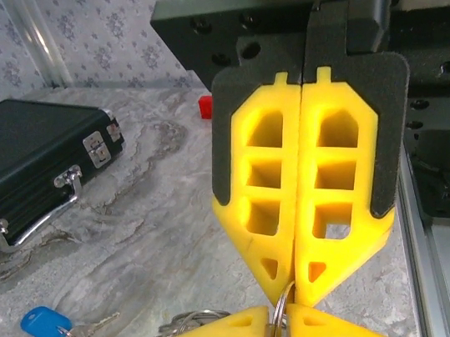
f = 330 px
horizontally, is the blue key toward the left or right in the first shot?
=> Left.
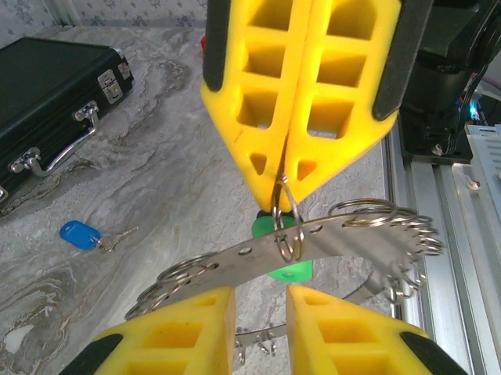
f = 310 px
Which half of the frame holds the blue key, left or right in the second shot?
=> Left.
